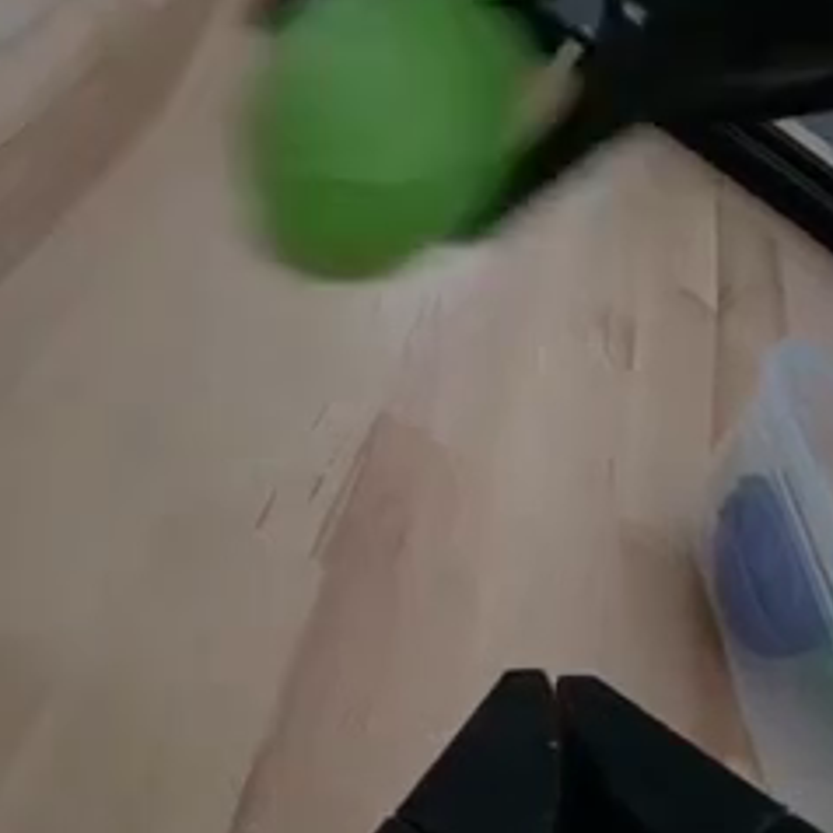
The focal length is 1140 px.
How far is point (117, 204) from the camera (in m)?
0.353
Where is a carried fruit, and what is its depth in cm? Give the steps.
Pixel: (379, 117)
Edges: (257, 93), (508, 159)
Size in the image = sqrt((508 - 257)^2 + (159 - 93)^2) = 260 px
True size ≈ 4.4 cm
Distance from the camera = focal length * true size / size in the image = 1140 * 4.4 / 260 = 19.3 cm
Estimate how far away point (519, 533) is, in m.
0.362
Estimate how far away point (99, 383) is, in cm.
30.4
